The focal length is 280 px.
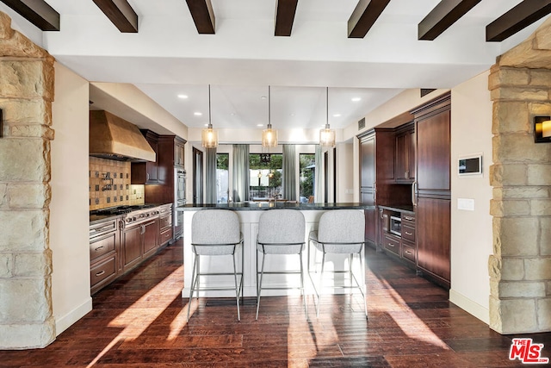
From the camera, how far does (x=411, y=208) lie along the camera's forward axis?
4746 millimetres

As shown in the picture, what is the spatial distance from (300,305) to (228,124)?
15.4 feet

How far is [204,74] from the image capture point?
2.72 m

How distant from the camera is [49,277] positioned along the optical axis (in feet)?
7.72

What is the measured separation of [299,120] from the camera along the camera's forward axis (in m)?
6.23

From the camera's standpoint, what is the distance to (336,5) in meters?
2.22

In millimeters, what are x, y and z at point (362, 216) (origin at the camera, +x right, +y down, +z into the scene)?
(909, 344, 2906)

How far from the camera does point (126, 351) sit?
225cm

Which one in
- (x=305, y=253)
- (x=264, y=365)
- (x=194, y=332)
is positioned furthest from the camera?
(x=305, y=253)

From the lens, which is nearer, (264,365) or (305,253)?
(264,365)

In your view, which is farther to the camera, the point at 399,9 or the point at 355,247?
the point at 355,247

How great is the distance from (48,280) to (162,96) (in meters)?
3.13

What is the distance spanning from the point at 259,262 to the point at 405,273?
232cm

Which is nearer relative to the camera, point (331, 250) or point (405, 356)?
point (405, 356)

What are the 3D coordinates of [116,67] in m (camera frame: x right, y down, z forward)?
(-1.47, -1.08, 2.56)

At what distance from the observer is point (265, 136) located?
13.1ft

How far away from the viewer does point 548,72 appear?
2.56 metres

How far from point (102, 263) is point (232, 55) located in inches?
116

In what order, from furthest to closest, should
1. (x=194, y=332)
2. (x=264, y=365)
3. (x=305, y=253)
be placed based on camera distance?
(x=305, y=253) → (x=194, y=332) → (x=264, y=365)

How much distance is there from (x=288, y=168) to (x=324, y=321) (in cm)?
765

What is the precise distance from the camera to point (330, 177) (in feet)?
26.9

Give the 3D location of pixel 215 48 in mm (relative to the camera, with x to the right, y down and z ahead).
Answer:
(-518, -1171, 2396)

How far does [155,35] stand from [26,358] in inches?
110
